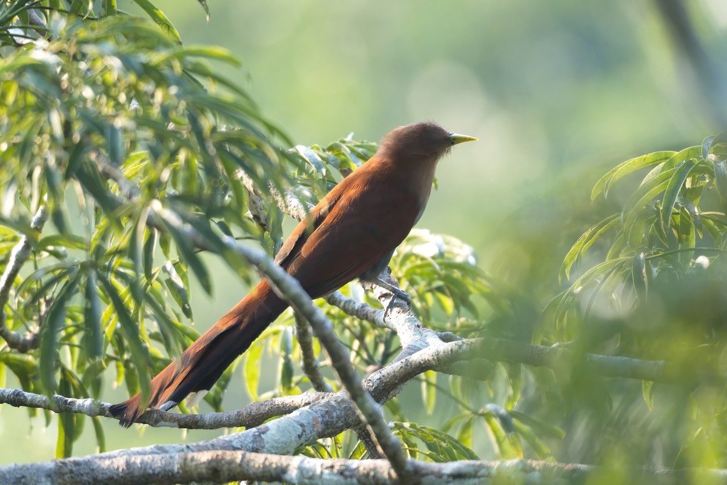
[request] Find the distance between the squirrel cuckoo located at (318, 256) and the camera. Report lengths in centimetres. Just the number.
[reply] 102.9
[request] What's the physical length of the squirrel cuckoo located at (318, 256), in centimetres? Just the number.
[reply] 43.0
